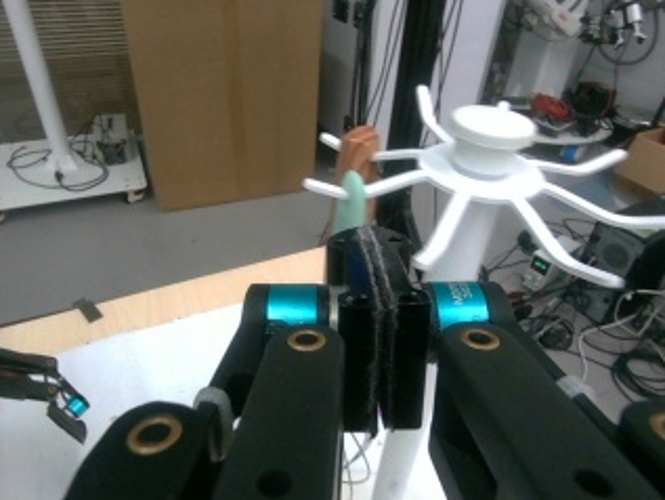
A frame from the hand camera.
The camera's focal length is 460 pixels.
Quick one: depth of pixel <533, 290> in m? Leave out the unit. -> 1.67
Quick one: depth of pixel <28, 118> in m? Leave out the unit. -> 2.22
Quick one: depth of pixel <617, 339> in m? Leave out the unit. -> 1.55
